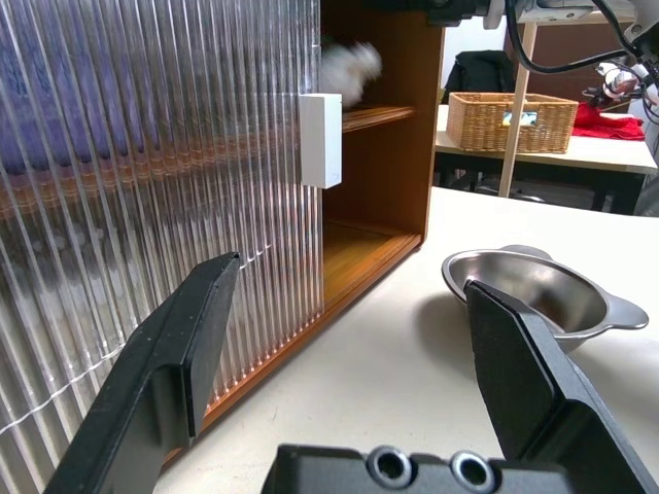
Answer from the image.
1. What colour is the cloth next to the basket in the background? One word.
Red
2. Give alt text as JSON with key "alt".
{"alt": "Black gripper fingers in front of a wooden cabinet with a ribbed clear door, beside a metal bowl on a white table"}
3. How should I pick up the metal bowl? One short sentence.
Grip it by one of the flat handles on its rim and keep it level.
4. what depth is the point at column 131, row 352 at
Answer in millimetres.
70 millimetres
